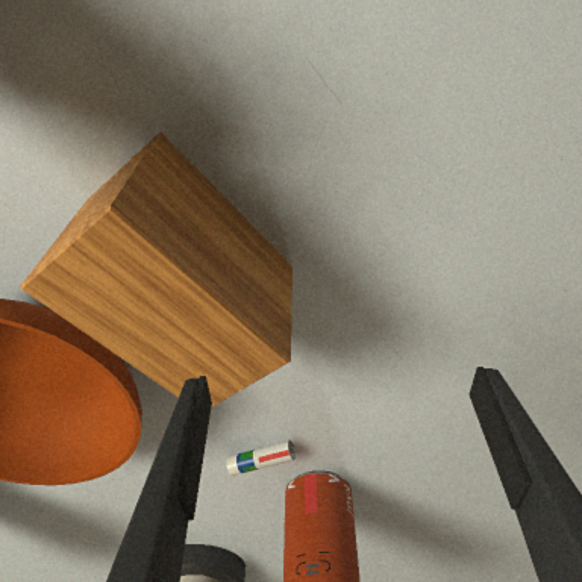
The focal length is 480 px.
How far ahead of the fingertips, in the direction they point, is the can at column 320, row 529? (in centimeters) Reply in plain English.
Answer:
About 7.2 centimeters along the axis.
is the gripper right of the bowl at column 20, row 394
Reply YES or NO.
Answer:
YES
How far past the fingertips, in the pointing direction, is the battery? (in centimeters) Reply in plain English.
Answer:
11.0 centimeters in the pointing direction.
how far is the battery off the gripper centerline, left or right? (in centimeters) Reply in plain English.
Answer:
Probably 3.7 centimeters left.
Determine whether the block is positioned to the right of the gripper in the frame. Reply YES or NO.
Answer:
NO
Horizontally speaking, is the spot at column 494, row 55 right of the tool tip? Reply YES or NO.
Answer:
YES
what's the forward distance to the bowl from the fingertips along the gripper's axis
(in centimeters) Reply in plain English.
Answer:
Around 12.1 centimeters forward.
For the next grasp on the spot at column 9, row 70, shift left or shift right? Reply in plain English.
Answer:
It's left for the spot at column 9, row 70.
